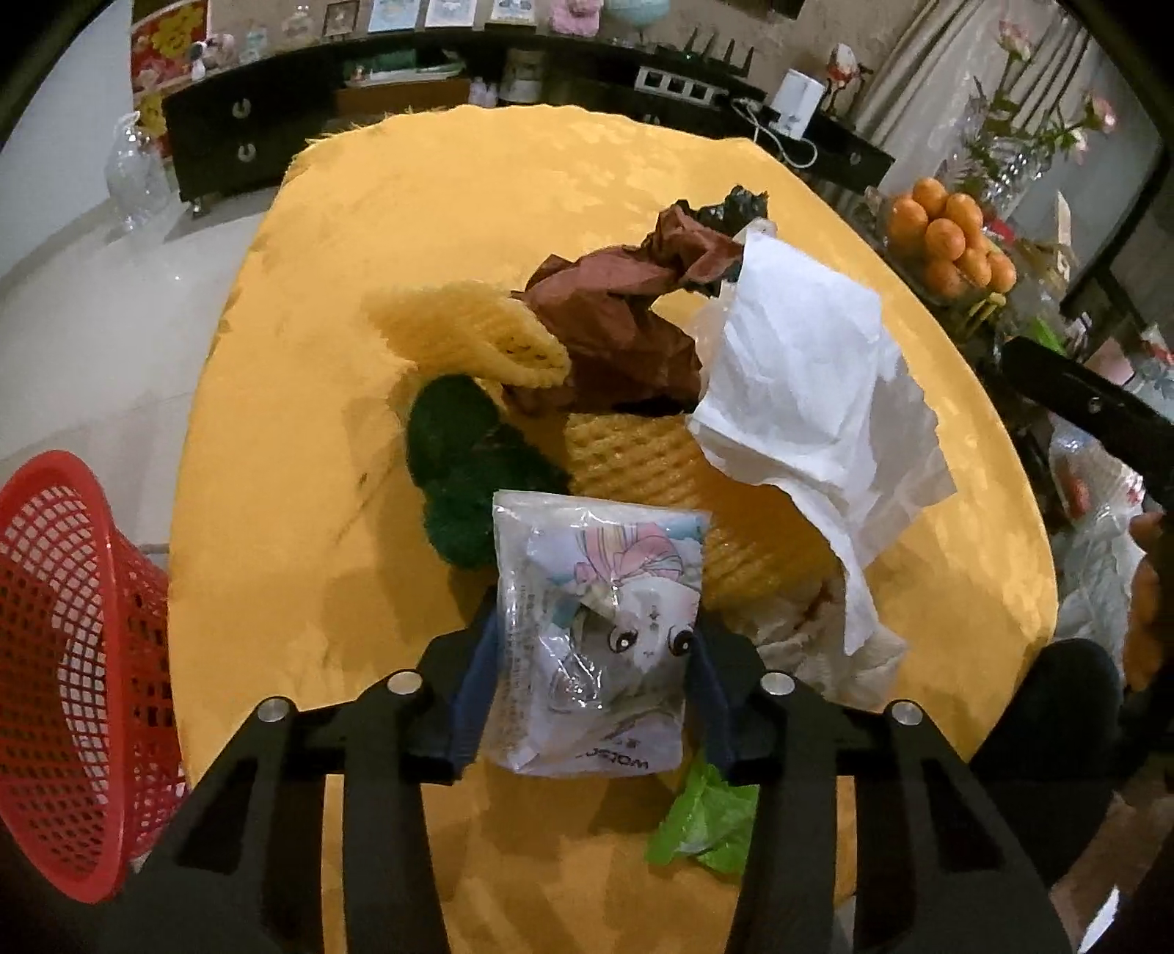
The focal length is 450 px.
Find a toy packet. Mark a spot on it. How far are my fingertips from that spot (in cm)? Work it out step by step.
Where the fingertips would meet: pixel (586, 606), depth ≈ 13.1 cm
Toy packet: pixel (598, 630), depth ≈ 9.7 cm
Forward = object depth - fingertip depth = 9.7 - 13.1 = -3.4 cm
Right of the fingertips ≈ 0.3 cm
Down from the fingertips ≈ -0.3 cm
Total distance = sqrt(forward^2 + right^2 + down^2) = sqrt((-3.4)^2 + 0.3^2 + (-0.3)^2) = 3.4 cm
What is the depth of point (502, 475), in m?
0.123
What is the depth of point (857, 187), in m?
1.185
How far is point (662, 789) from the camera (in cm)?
11.7
